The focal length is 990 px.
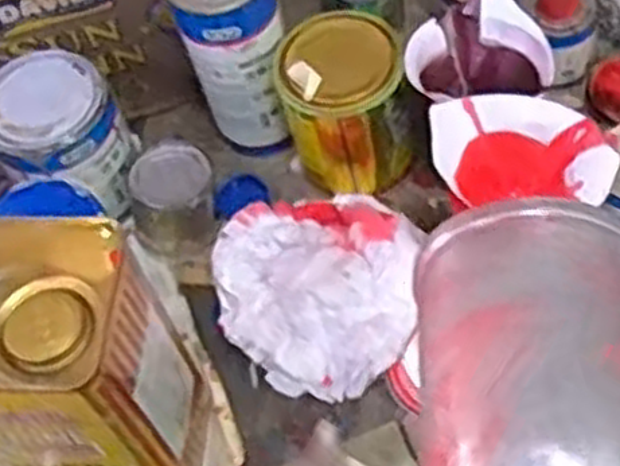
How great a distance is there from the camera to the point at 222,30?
0.759 meters

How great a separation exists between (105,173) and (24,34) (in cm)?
13.1

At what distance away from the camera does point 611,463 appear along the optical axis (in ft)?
0.839

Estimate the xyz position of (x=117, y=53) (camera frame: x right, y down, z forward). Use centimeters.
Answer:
(-17.0, -16.0, 88.1)

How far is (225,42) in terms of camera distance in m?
0.765

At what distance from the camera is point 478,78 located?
812 mm

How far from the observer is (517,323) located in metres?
0.275

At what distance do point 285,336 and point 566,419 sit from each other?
21.00 inches

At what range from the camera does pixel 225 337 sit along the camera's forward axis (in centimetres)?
78.5

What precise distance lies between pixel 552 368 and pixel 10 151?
24.27 inches

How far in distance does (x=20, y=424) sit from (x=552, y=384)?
406 mm

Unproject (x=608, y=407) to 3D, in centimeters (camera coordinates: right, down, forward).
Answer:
(8.0, 4.6, 26.4)

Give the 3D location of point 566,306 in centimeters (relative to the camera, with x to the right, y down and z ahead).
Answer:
(7.3, 2.1, 27.9)

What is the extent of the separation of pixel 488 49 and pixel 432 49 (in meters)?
0.051

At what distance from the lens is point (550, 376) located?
0.864ft

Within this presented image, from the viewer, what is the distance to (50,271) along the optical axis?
57.2cm

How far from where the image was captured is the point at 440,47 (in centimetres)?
79.4

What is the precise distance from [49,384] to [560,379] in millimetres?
351
